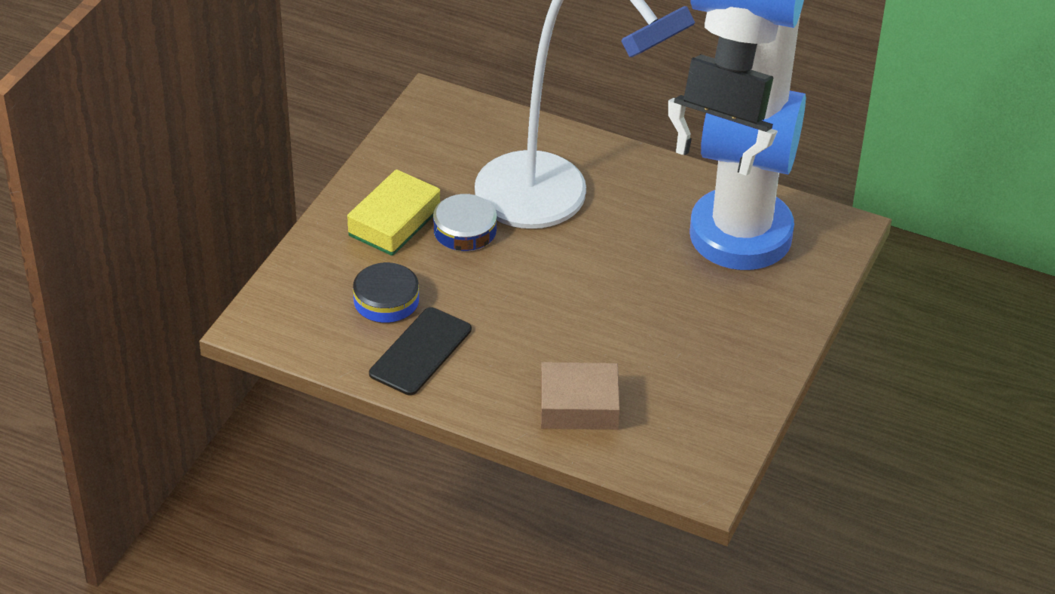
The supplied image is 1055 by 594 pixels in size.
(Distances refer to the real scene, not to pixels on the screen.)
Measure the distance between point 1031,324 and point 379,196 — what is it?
1334 millimetres

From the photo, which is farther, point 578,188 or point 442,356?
point 578,188

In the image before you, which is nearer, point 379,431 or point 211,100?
point 211,100

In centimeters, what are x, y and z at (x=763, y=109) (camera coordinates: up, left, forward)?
(20.9, -26.4, 243.4)

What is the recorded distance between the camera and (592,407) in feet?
8.754

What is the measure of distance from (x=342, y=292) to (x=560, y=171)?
36.6 centimetres

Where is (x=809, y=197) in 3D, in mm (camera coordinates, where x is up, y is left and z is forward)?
(138, -390, 3011)

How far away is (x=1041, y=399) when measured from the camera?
360.1 cm

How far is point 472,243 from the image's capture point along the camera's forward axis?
2.906m

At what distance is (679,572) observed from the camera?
3.326 metres

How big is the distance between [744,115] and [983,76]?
4.229 ft

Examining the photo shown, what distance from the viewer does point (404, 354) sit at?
276.7 centimetres

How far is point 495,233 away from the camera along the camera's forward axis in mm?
2934

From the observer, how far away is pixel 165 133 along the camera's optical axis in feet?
9.963

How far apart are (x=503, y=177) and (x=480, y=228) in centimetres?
12.9

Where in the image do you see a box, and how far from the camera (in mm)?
(579, 396), 2681 mm

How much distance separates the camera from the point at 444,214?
292.0cm

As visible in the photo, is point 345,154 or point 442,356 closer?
point 442,356
